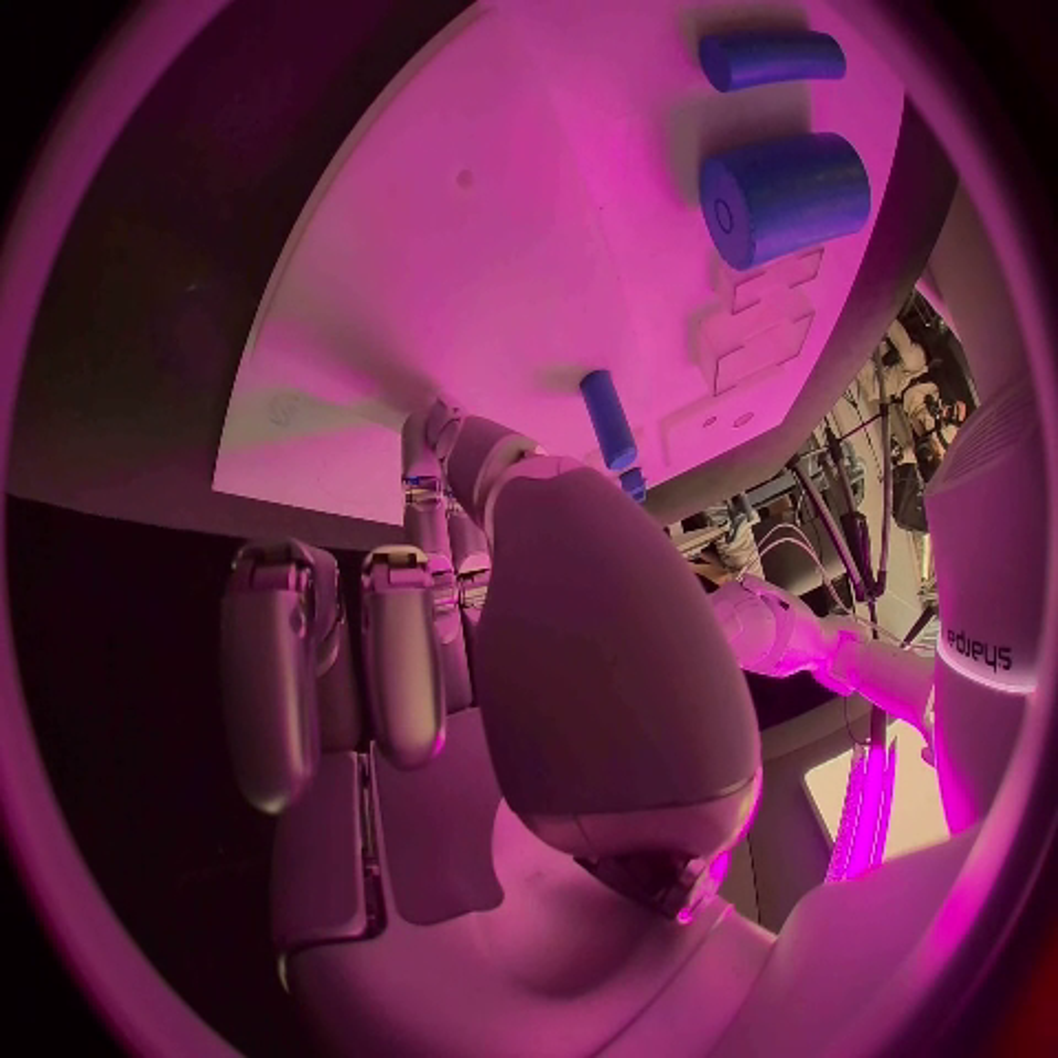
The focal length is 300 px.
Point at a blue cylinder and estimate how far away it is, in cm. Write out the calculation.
Position in the image: (605, 406)
Edges: (593, 371), (625, 467)
Apparent size = sqrt((625 - 593)^2 + (467 - 371)^2) = 101 px
True size: about 4.2 cm
Distance from the camera = focal length * true size / apparent size = 300 * 4.2 / 101 = 12.5 cm
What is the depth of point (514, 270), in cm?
9.2
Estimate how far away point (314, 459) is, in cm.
14.5
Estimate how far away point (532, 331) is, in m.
0.119
